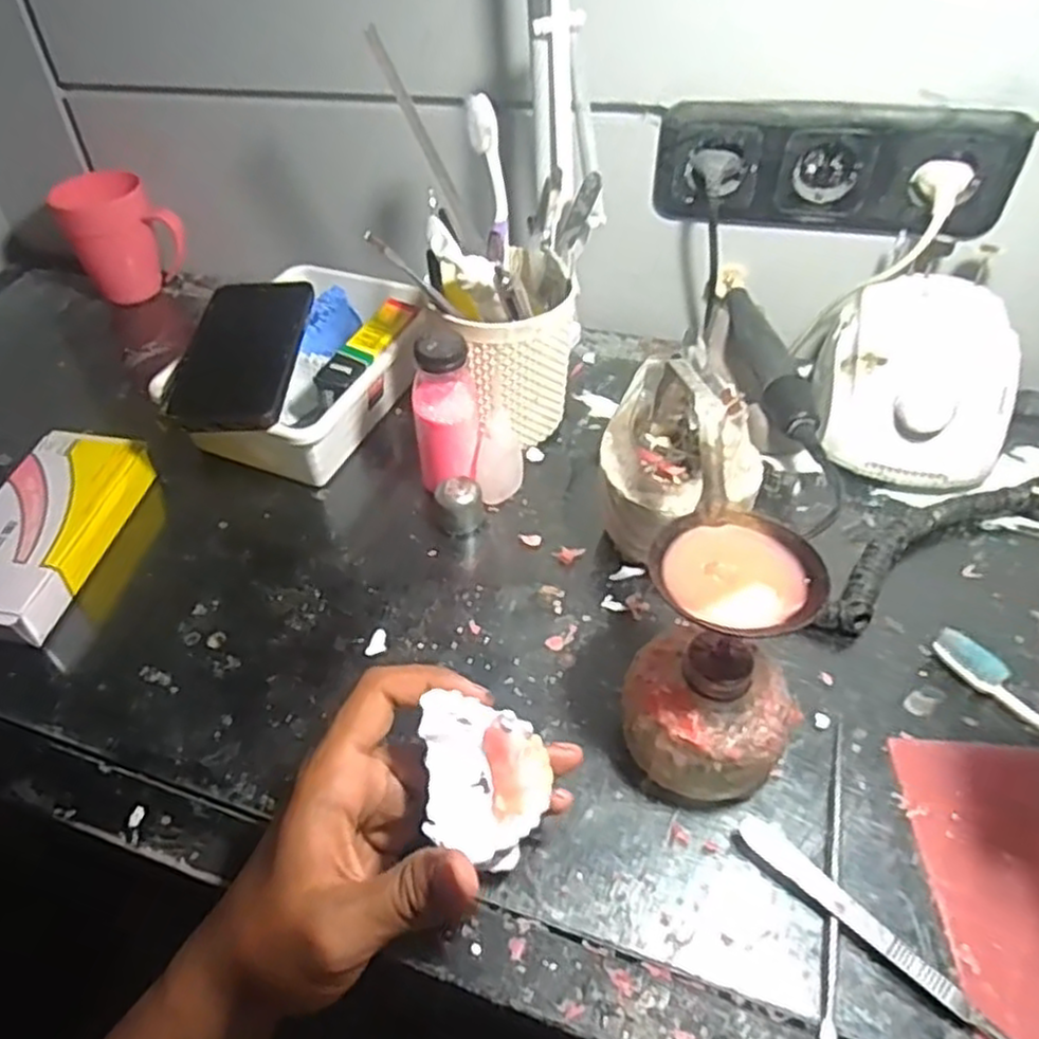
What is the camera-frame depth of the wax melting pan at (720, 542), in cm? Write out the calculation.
Edges: (670, 363), (821, 609)
Real size across the view ≈ 12.7 cm
Apparent size = √((821 - 670)² + (609 - 363)²) = 289 px
Focal length ≈ 790 px
Distance = focal length × real size / apparent size = 790 × 12.7 / 289 = 34.7 cm
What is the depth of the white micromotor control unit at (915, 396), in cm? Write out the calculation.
Edges: (915, 273), (915, 491)
Real size across the view ≈ 14.3 cm
Apparent size = 491 - 273 = 218 px
Distance = focal length × real size / apparent size = 790 × 14.3 / 218 = 51.8 cm
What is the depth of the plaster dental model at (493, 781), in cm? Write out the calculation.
Edges: (481, 701), (481, 872)
Real size across the view ≈ 6.6 cm
Apparent size = 872 - 701 = 171 px
Distance = focal length × real size / apparent size = 790 × 6.6 / 171 = 30.5 cm
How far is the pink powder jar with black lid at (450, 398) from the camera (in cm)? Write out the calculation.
Edges: (434, 329), (455, 480)
Real size across the view ≈ 9.5 cm
Apparent size = √((455 - 434)² + (480 - 329)²) = 152 px
Distance = focal length × real size / apparent size = 790 × 9.5 / 152 = 49.4 cm
